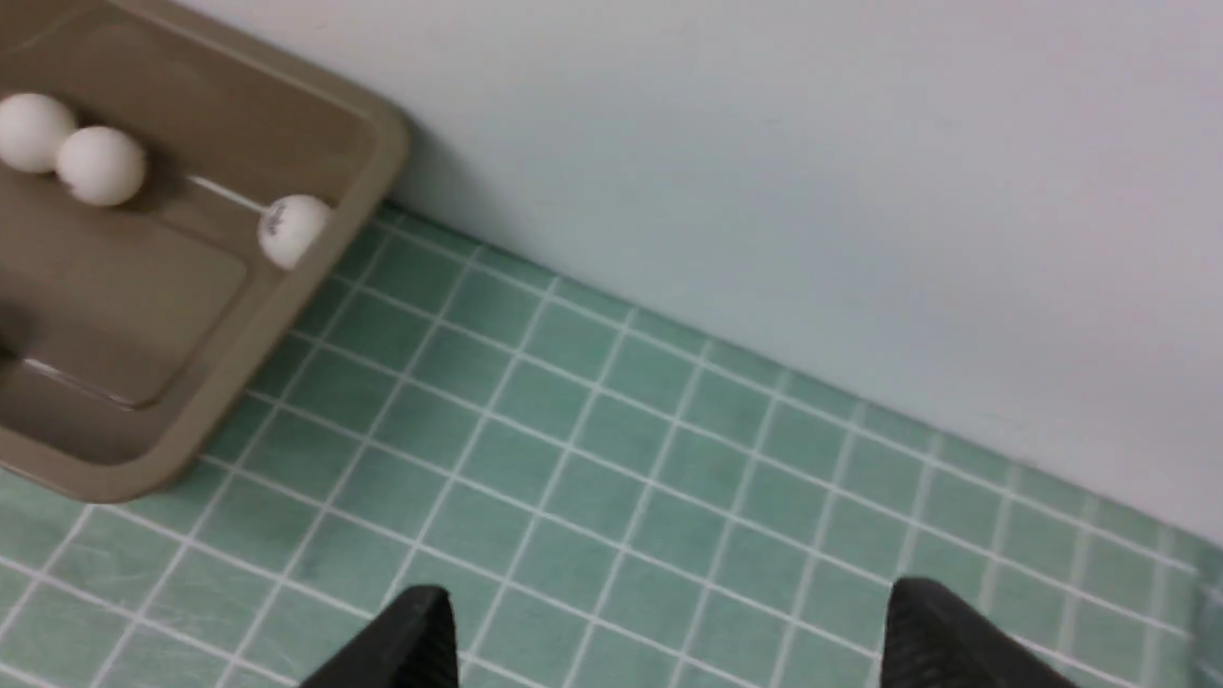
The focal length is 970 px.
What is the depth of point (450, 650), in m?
0.11
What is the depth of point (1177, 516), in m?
0.56
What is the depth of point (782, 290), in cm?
50.8
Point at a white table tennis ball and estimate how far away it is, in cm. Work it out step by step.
Position in the image: (28, 126)
Edges: (7, 165), (47, 96)
Size in pixels = √((47 − 7)² + (165 − 96)²) = 80 px
Actual size ≈ 4.1 cm
Depth = focal length × actual size / size in pixels = 970 × 4.1 / 80 = 49.7 cm
